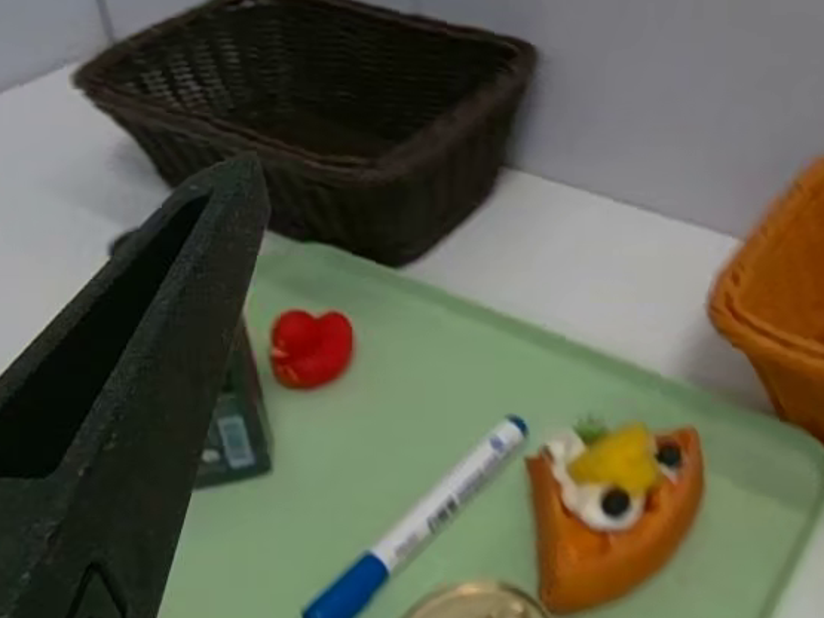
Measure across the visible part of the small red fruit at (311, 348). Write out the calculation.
True span ≈ 4.2 cm
Edges: (311, 312), (311, 389)
Span in the image = 389 - 312 = 77 px
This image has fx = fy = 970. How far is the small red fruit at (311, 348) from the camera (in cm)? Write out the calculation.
Distance from the camera = focal length · true span / span in the image = 970 · 4.2 / 77 = 52.9 cm
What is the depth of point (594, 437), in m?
0.44
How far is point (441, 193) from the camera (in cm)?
61.8
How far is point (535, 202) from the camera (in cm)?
69.2
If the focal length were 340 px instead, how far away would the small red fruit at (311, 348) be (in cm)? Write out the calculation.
Distance from the camera = focal length · true span / span in the image = 340 · 4.2 / 77 = 18.5 cm
